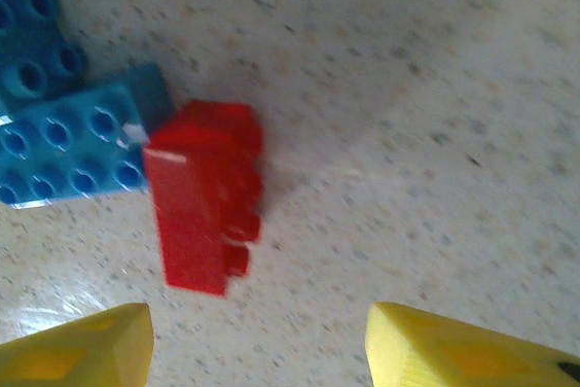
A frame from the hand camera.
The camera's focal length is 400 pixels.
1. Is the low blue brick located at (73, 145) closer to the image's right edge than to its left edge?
no
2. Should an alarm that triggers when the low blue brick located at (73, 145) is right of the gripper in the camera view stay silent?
yes
